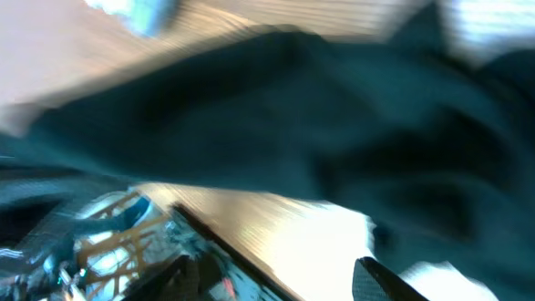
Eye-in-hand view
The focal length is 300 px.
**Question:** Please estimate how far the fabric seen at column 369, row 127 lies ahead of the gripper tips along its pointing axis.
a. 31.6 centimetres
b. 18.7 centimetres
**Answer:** b.

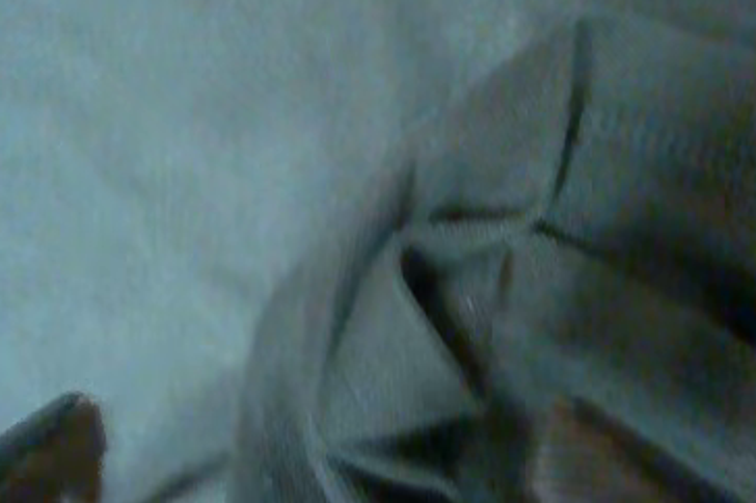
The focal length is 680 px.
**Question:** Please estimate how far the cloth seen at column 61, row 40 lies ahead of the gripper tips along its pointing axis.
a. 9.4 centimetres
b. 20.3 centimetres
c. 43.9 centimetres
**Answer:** a.

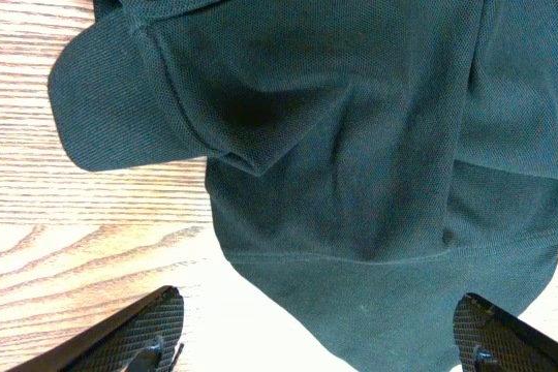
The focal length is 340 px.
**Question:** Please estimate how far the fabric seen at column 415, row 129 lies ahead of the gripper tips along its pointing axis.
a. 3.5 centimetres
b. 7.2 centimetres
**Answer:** b.

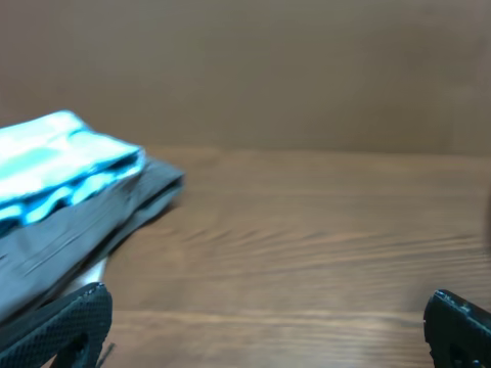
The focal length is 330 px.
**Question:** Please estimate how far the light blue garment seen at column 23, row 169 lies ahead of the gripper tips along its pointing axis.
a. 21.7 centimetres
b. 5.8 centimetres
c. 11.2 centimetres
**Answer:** a.

